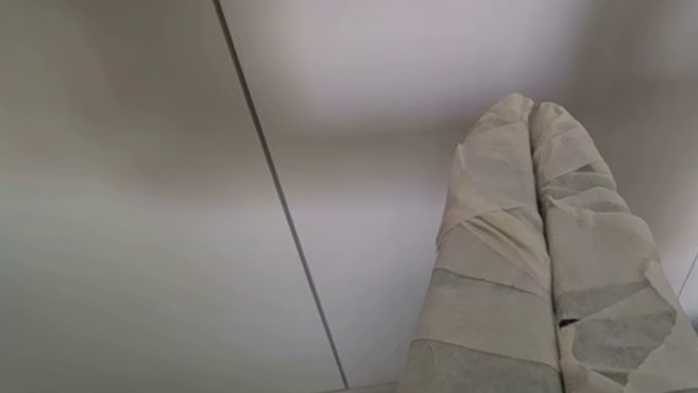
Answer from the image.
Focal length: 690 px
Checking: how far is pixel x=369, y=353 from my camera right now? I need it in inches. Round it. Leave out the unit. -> 36
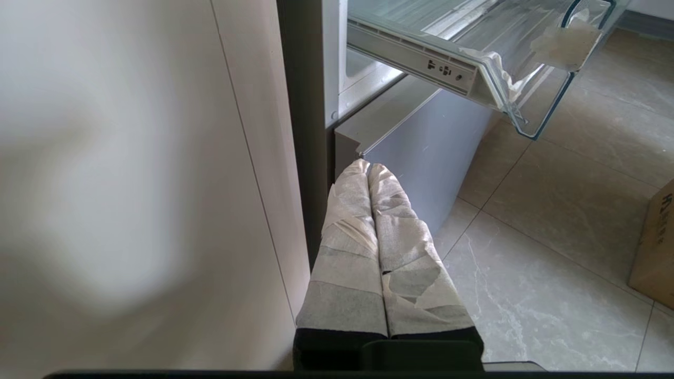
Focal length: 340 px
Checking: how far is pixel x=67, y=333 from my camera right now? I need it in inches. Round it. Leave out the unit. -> 11
